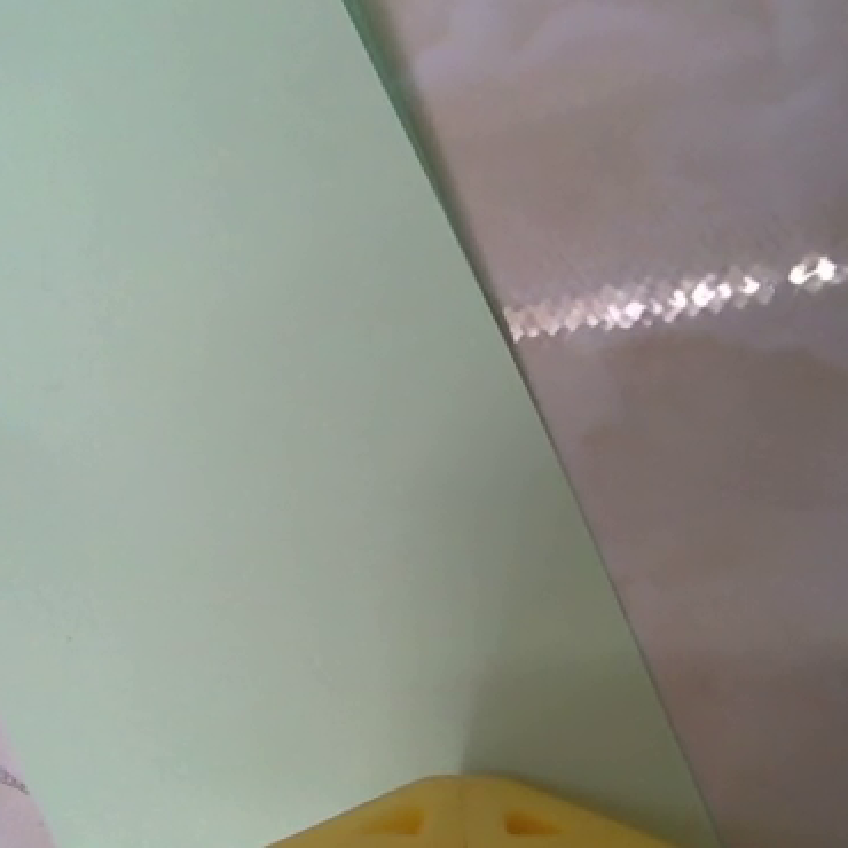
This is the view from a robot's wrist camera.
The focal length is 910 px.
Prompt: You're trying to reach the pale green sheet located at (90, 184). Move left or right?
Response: left

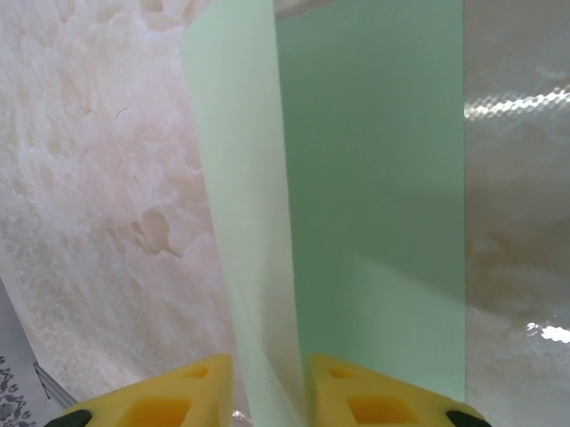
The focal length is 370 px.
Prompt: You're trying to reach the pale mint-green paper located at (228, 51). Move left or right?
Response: left

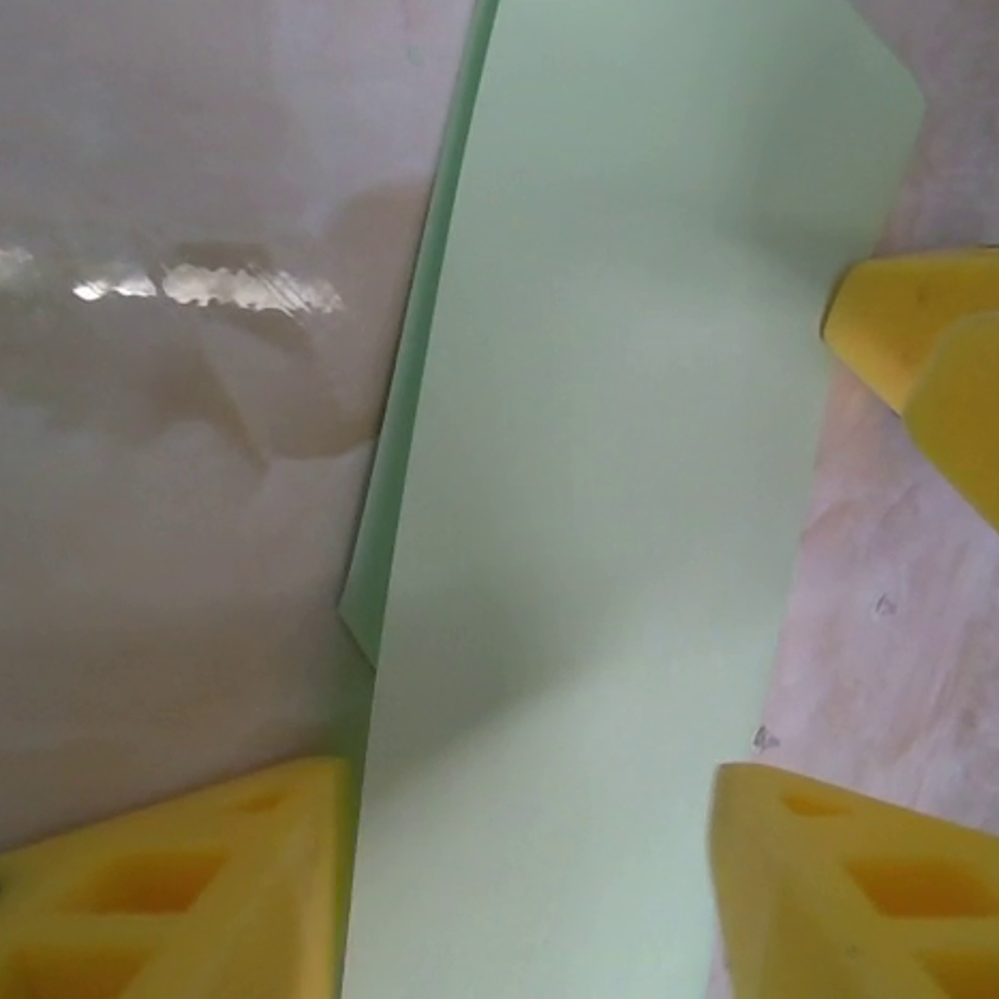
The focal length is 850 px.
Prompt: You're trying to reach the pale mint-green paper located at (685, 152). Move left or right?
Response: right

